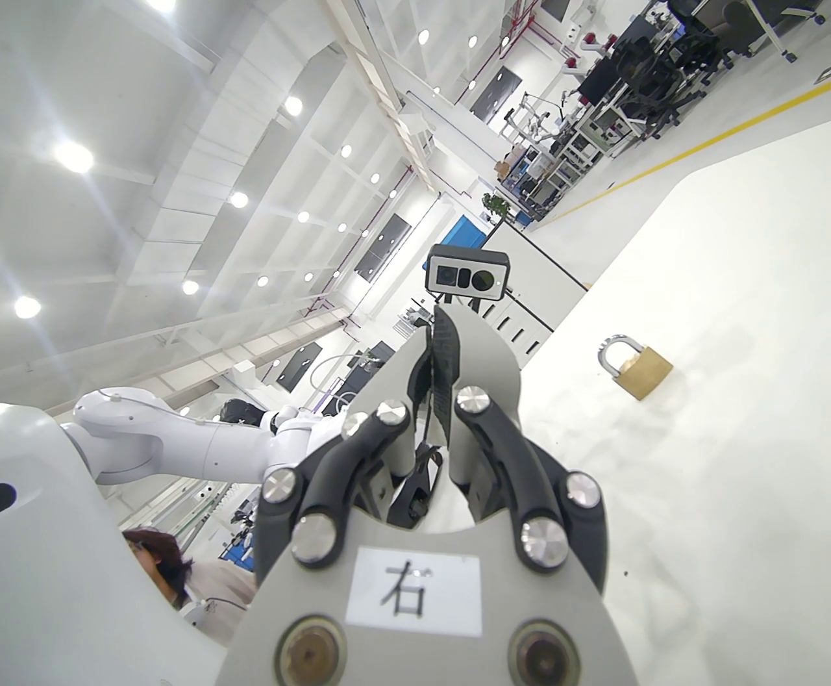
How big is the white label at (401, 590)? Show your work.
Physical size ≈ 2.4 cm
Opposite edges: (351, 586), (480, 597)
Size in the image = √((480 - 351)² + (597 - 586)²) = 129 px
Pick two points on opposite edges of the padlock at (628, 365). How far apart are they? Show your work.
Physical size ≈ 4.2 cm
Opposite edges: (616, 382), (644, 347)
Size in the image = √((644 - 616)² + (382 - 347)²) = 45 px
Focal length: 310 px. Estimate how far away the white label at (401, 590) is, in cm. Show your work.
Depth = focal length · physical size / size in the image = 310 · 2.4 / 129 = 5.8 cm
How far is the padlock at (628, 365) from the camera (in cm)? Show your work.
Depth = focal length · physical size / size in the image = 310 · 4.2 / 45 = 28.9 cm
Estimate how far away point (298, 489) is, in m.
0.076
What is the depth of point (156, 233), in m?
3.321
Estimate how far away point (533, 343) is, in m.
2.030
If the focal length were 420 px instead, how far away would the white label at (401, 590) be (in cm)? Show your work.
Depth = focal length · physical size / size in the image = 420 · 2.4 / 129 = 7.8 cm
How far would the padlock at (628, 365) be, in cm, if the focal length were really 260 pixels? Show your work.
Depth = focal length · physical size / size in the image = 260 · 4.2 / 45 = 24.3 cm
